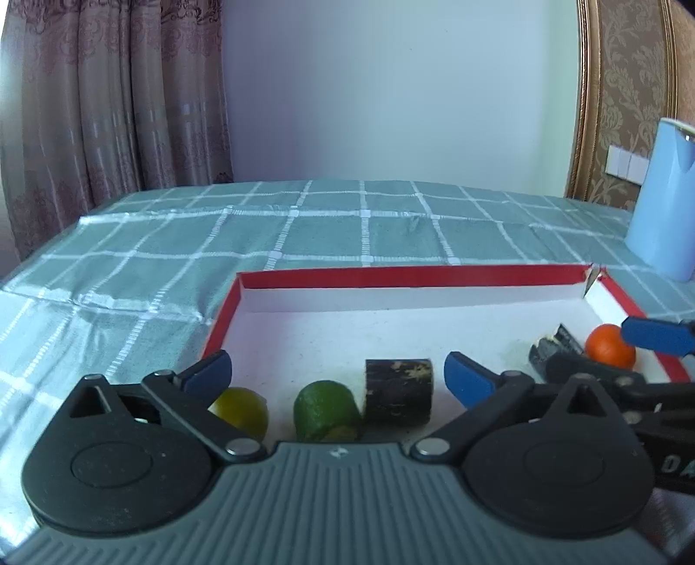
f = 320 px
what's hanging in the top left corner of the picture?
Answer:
a curtain
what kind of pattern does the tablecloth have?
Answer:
white crisscrossing grid lines
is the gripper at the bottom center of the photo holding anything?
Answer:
no, its fingers are open and it doesn't seem to be holding anything.
Can you tell if the spot at x=167, y=64 is more than 170 cm away from the camera? (yes/no)
Answer:
No
How far does the red-rimmed tray at x=226, y=304 lie from the point of view of this shot in cm?
Answer:
20.2 cm
